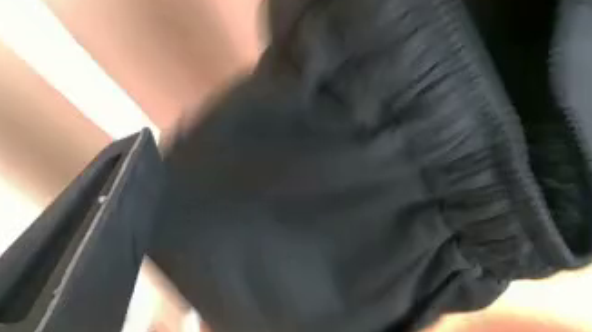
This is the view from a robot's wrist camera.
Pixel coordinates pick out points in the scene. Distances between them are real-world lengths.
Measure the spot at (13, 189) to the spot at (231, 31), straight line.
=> 382 mm.
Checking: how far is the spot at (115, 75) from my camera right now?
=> 848 mm.
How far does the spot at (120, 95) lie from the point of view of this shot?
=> 863 mm.
